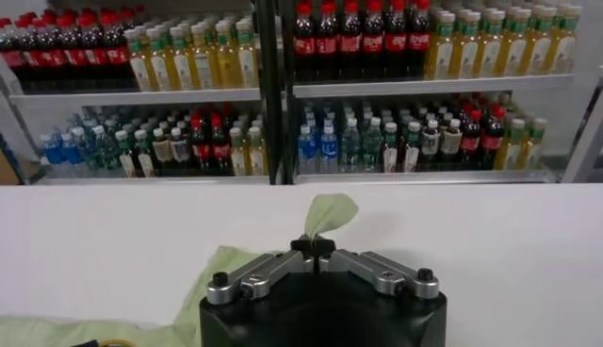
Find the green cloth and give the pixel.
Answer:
(330, 212)

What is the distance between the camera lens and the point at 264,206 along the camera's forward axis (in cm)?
35.7

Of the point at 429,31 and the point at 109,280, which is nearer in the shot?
the point at 109,280

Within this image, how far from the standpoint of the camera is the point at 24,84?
3.545ft

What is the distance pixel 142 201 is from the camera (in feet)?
1.229

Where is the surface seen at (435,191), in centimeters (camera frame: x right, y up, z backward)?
(15.4, -1.7, -36.6)

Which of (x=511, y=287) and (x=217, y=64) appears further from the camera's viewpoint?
(x=217, y=64)

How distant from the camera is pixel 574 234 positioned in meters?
0.300

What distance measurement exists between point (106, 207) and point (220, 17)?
3.161ft

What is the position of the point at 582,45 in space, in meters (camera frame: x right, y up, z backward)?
(0.826, 0.391, -0.925)

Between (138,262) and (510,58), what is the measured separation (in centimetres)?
112.7

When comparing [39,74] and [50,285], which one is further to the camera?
[39,74]

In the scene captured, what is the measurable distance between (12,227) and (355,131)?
0.921m

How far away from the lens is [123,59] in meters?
1.017

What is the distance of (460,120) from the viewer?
1.089m

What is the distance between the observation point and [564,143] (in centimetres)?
104.3

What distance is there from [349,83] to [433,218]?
74.9 cm

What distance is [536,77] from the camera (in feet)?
3.139
